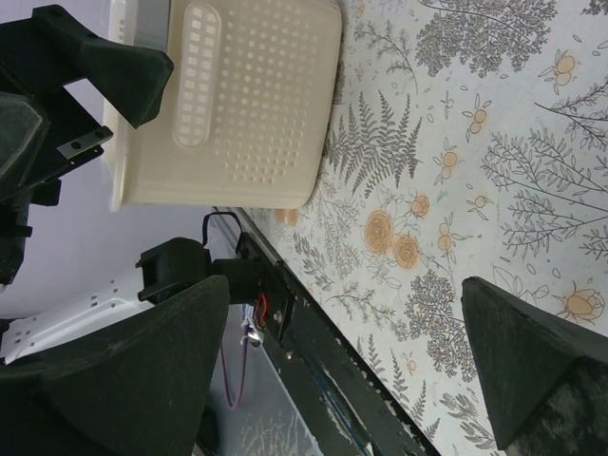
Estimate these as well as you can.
The spot at 319,427 appears at a camera distance of 17.0 inches.
From where the picture was taken, the spot at 224,132 is about 15.4 inches away.
The camera is separated from the spot at 568,310 by 8.3 inches.
In this image, the depth of the spot at 2,244 is roughly 14.7 inches.
The camera depth at the spot at 199,175 is 15.6 inches.
Seen from the camera, the spot at 150,363 lies at a depth of 3.7 inches.
Taking depth into account, the spot at 224,132 and the spot at 199,175 are 1.8 inches apart.
